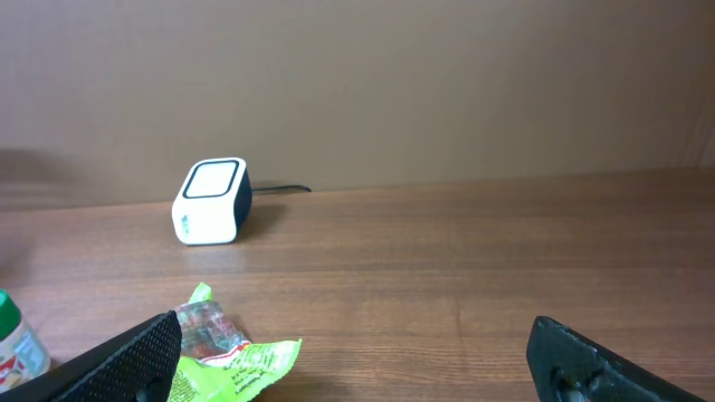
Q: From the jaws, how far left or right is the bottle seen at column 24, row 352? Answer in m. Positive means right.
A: -0.219
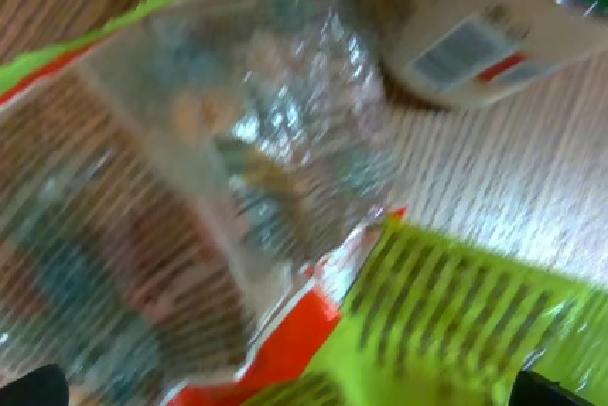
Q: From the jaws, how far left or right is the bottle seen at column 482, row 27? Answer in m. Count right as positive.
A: 0.048
